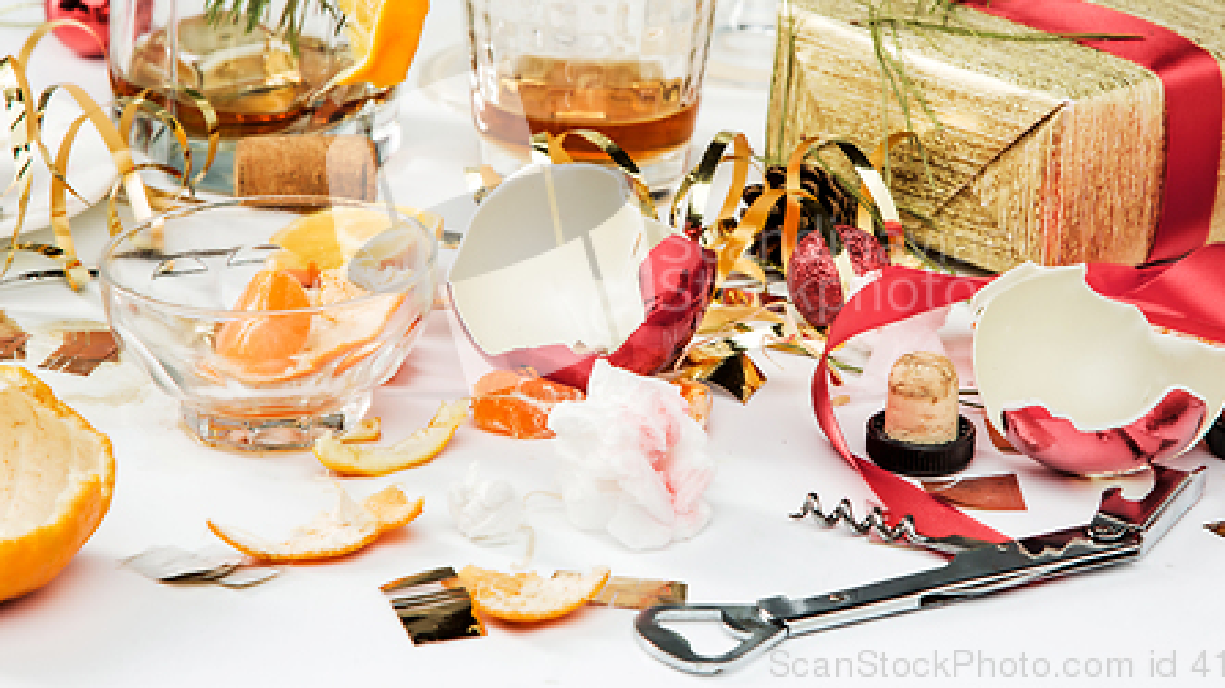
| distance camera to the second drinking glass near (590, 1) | 81.0 centimetres |
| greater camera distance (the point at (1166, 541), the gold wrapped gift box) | The gold wrapped gift box |
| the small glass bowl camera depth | 67.1 centimetres |
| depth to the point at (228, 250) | 73.7 centimetres |
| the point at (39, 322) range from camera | 75.3 centimetres |
